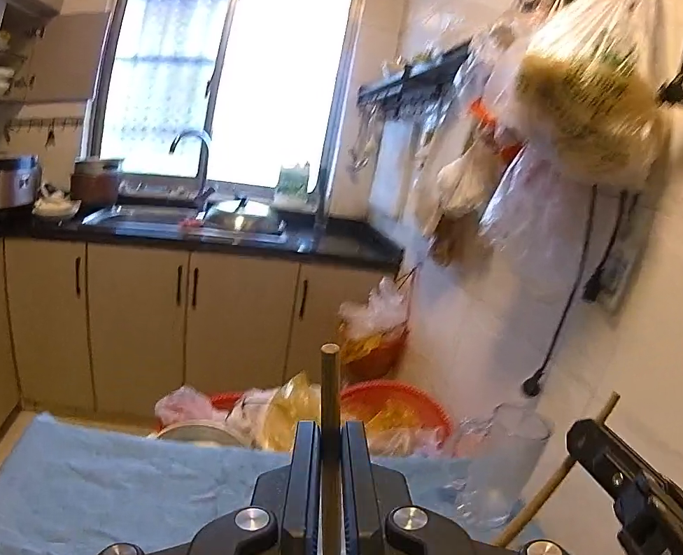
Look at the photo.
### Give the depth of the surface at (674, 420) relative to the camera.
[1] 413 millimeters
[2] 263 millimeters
1

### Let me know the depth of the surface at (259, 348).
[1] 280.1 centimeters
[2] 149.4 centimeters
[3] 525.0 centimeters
2

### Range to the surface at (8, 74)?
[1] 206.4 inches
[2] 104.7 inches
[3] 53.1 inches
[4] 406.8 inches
3

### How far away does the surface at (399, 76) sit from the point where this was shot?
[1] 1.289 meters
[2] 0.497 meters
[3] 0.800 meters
1

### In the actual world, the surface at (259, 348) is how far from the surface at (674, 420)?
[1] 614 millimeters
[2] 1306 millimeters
2

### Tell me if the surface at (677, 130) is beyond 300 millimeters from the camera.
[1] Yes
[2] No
1

